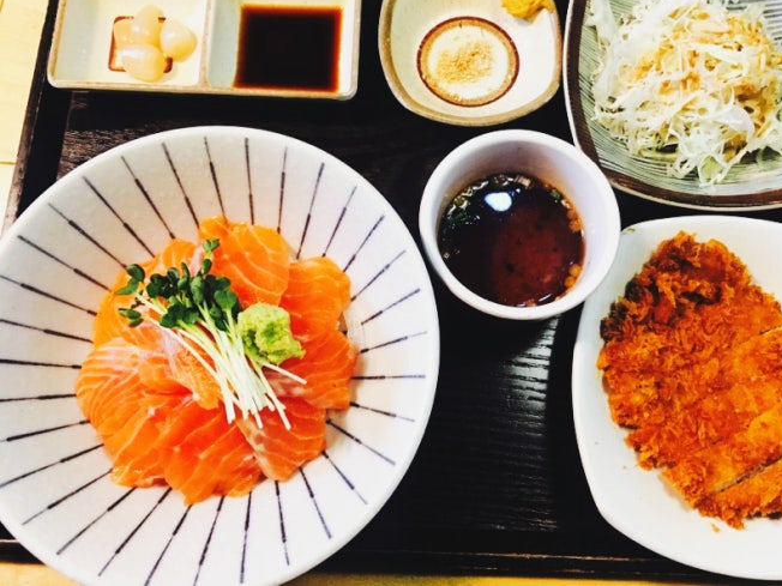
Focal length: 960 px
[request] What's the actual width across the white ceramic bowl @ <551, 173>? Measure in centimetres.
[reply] Roughly 9.1 cm.
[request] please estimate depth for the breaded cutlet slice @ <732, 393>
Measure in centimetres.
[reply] Roughly 44.9 cm.
